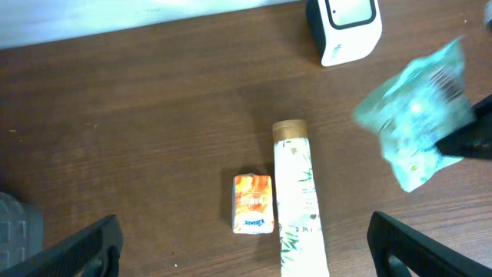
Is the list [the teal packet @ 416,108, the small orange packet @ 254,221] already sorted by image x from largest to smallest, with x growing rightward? yes
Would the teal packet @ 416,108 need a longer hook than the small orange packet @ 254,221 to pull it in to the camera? no
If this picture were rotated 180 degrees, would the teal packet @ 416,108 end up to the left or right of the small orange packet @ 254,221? left
